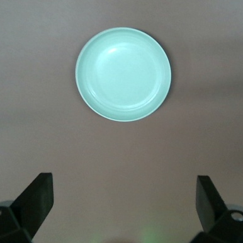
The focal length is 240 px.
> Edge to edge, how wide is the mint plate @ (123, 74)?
200 millimetres
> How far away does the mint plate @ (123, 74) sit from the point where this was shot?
531 millimetres
